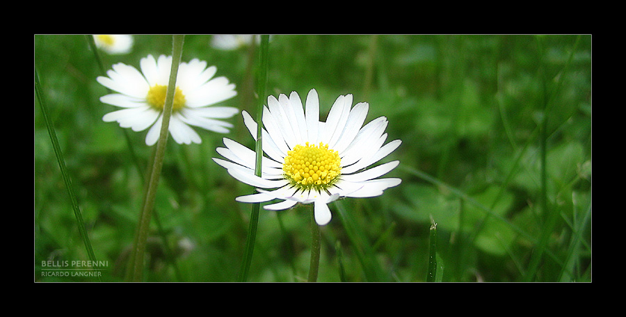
how far away is the yellow disc floret at pixel (x=312, y=166) from the camera in this shot
Answer:
9.3 centimeters
From the camera, how far is the green plant stalk at pixel (x=155, y=168)?
Answer:
9.6 centimeters
